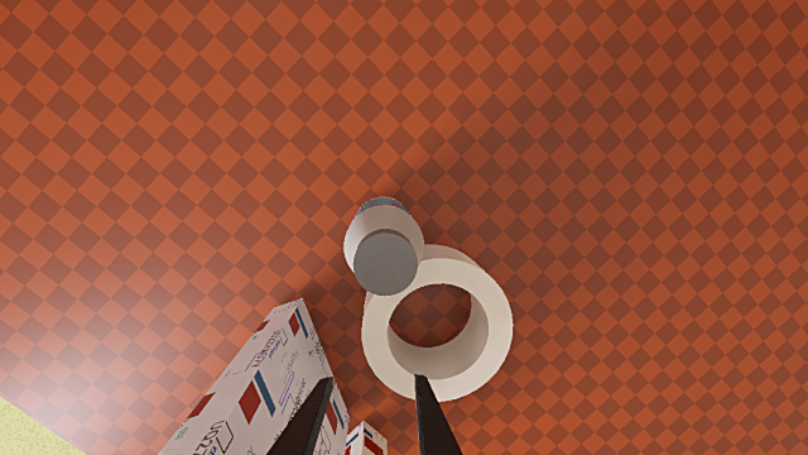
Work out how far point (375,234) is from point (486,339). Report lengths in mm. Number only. 149
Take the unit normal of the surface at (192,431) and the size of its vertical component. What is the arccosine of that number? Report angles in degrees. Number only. 90
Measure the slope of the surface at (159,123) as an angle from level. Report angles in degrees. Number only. 0
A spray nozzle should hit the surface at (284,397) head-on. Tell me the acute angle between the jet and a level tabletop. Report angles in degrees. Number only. 0
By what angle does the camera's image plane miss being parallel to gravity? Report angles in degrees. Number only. 80
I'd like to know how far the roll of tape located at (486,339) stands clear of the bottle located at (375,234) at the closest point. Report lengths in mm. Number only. 5
